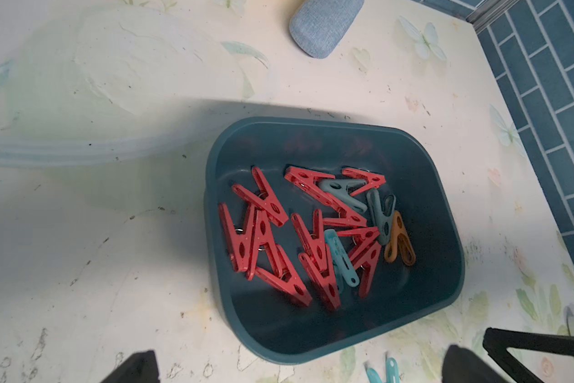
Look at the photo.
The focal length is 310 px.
The correct sideways move for the gripper to avoid the red clothespin seen at (265, 202) is to the right.
In the image, the sideways direction away from the light blue clothespin seen at (344, 267) for the gripper is left.
Sliding the red clothespin seen at (265, 202) over to the light blue clothespin seen at (344, 267) would move it in the image in this vertical direction: down.
